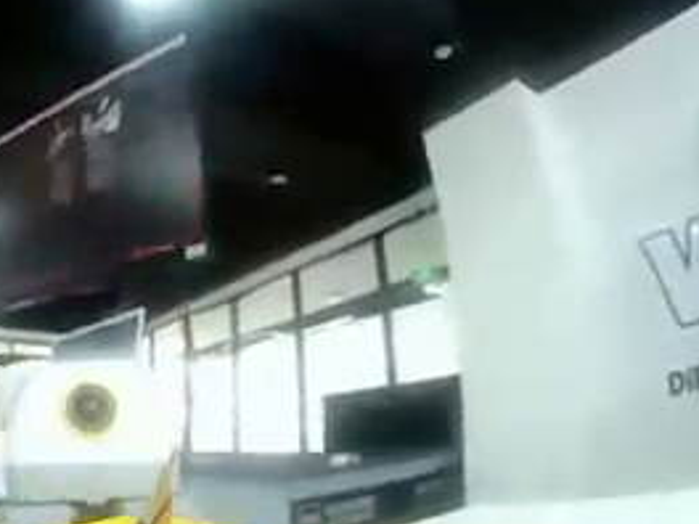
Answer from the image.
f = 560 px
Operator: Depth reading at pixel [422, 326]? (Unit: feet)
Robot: 12.9
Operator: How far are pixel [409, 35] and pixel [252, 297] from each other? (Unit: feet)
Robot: 10.3
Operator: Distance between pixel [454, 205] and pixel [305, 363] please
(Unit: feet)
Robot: 7.0
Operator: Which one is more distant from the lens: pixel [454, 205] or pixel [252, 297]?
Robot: pixel [252, 297]
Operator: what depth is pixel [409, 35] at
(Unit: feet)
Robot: 8.8
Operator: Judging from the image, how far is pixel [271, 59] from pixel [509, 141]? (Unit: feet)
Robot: 4.3
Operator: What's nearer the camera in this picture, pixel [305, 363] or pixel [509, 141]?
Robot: pixel [509, 141]
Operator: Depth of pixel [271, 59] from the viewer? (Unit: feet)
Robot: 8.8
